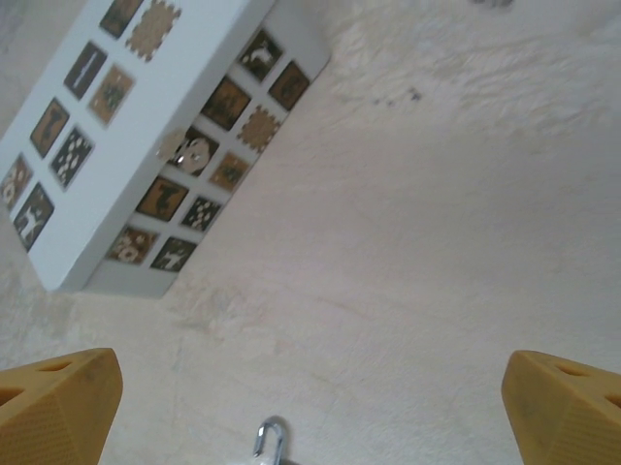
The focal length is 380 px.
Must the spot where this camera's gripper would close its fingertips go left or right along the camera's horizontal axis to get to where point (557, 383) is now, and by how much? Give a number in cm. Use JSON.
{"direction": "right", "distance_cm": 4.9}

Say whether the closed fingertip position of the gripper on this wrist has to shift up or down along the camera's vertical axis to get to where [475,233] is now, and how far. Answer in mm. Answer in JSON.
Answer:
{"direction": "up", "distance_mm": 32}

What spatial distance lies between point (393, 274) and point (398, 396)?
2.59 inches

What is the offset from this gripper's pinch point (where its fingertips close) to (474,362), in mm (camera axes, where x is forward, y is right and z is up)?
(96, 83, -32)

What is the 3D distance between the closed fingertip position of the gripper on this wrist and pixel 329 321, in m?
0.141

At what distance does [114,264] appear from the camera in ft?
0.829

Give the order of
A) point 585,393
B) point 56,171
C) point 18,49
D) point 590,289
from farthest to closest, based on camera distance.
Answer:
point 18,49, point 56,171, point 590,289, point 585,393

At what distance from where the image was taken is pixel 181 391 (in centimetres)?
27.2

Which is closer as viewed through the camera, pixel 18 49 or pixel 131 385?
pixel 131 385

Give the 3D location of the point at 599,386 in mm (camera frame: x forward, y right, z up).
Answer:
(73, 56, -30)

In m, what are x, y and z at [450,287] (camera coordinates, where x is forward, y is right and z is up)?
(0.204, 0.076, -0.031)

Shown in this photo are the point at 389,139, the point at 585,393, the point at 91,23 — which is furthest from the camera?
the point at 91,23

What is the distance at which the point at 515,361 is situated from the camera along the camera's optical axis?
0.294ft

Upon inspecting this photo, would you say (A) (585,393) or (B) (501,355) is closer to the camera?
(A) (585,393)

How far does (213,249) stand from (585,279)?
0.231 metres

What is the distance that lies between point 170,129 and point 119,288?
121 mm

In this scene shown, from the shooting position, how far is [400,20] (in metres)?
0.261

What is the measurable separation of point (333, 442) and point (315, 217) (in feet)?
0.441

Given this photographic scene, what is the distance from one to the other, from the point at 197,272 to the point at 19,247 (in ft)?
0.916

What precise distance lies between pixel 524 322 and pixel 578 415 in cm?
12.8

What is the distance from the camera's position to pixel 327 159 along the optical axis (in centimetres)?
26.1

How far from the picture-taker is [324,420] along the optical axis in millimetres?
218

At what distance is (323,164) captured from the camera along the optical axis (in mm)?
262

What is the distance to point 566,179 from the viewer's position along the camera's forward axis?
0.624 feet

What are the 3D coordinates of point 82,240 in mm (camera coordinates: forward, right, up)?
(230, -137, -6)

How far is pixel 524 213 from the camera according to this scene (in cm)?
19.6

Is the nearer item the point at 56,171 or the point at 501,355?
the point at 501,355
